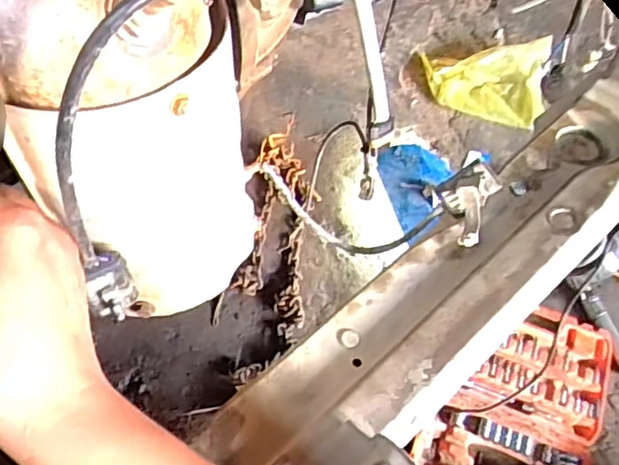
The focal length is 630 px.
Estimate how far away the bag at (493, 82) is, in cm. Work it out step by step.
Edges: (417, 53), (551, 53)
Physical size ≈ 26.5 cm
Size in pixels = 551 − 417 = 134 px
Distance from the camera = focal length × physical size ÷ size in pixels = 630 × 26.5 ÷ 134 = 124.6 cm
